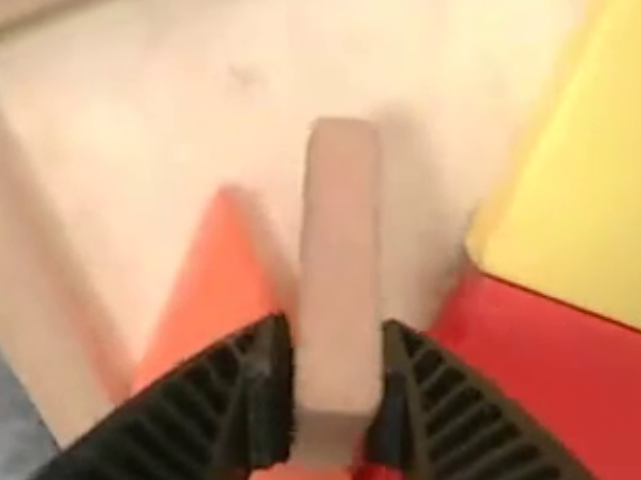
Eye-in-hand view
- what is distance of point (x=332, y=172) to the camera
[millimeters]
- about 120 mm
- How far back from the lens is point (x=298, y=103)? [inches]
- about 5.0 in
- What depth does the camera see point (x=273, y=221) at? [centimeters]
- about 13.3 cm
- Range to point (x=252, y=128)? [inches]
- about 5.1 in
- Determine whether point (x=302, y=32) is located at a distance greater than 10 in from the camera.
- no
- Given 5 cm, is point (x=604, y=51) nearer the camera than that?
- no
